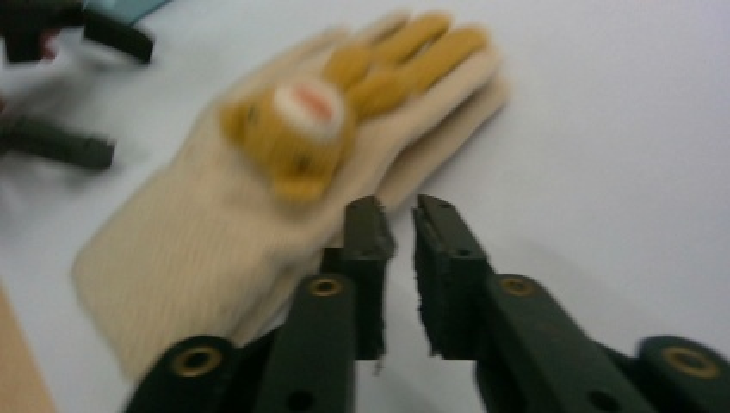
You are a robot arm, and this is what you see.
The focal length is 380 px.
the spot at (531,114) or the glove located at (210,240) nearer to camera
glove located at (210,240)

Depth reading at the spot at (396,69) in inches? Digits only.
6.5

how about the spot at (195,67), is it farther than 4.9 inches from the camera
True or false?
True.

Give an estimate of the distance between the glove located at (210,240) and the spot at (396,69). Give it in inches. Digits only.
4.2

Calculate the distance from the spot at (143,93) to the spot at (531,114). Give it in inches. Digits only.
9.3

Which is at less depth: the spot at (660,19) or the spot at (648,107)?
spot at (648,107)

